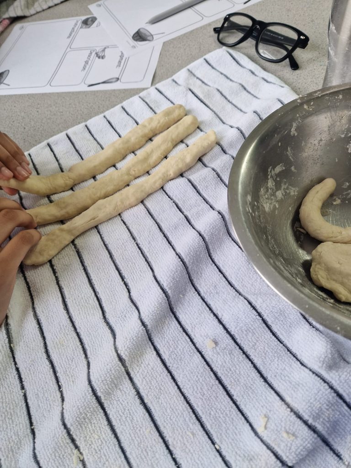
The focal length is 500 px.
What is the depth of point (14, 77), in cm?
77.1
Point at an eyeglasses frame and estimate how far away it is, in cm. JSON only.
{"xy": [262, 28], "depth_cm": 71.1}
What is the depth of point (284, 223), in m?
0.501
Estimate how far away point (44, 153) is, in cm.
63.8
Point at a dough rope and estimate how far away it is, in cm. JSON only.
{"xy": [119, 200], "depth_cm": 57.1}
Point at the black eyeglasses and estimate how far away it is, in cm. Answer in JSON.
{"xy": [264, 37], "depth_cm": 71.7}
